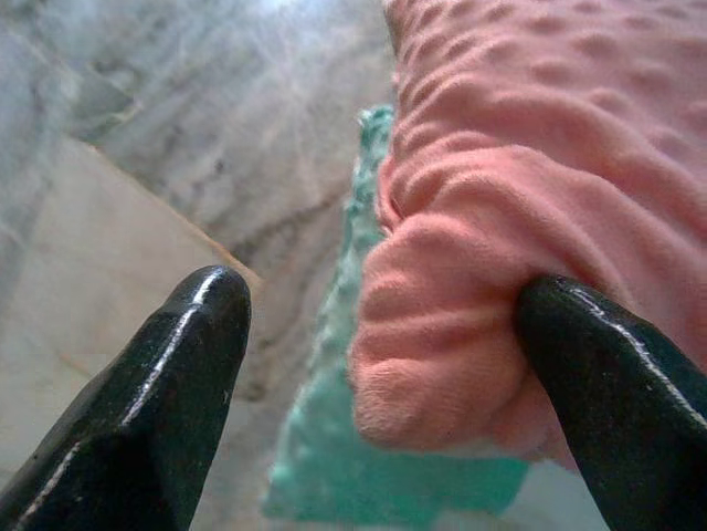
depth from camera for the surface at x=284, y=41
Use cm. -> 75.1
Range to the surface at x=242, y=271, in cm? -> 59.4
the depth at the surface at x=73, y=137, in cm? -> 63.4
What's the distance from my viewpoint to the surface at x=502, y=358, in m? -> 0.095
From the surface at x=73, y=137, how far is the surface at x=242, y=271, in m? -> 0.320
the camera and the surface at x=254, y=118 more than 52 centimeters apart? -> yes
